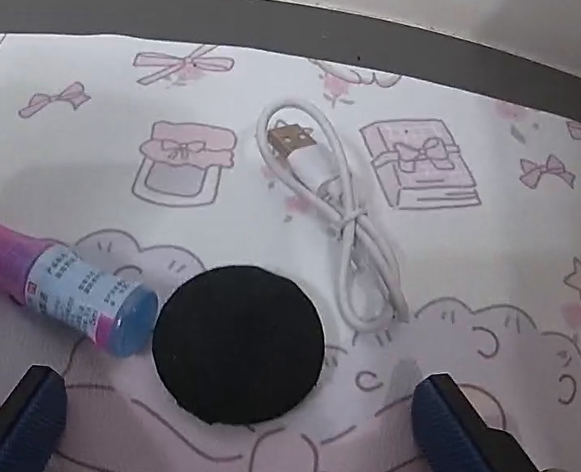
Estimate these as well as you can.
am i right that the surface at (579, 327) is further from camera than the surface at (433, 397) -> yep
Straight-line distance, the surface at (433, 397) to the surface at (375, 184)? Measure in millimetres. A rough figure will do. Digits only. -> 76
What's the depth to the surface at (312, 397)? Measure in millimetres. A rough figure will do. Digits only. -> 119
What's the depth of the surface at (375, 184) in this frame? Measure in millimetres. A rough figure will do. Digits only. -> 159
Tell me how far it is between the surface at (579, 327) and the surface at (17, 311). Measure in millimetres. A rough figure will do. Digits only. -> 167
How far into the scene is the surface at (318, 358), counting from the camera? Measure in millimetres. A rough figure will do. Digits only. -> 116
How far do you reckon the surface at (312, 397) is from the surface at (318, 358)? Measure in millimetres. A rough figure will do. Digits only. -> 11
How far away does the surface at (95, 293) sit from the point where this was shot? Measure in millimetres. A rough figure will do. Digits only. -> 109
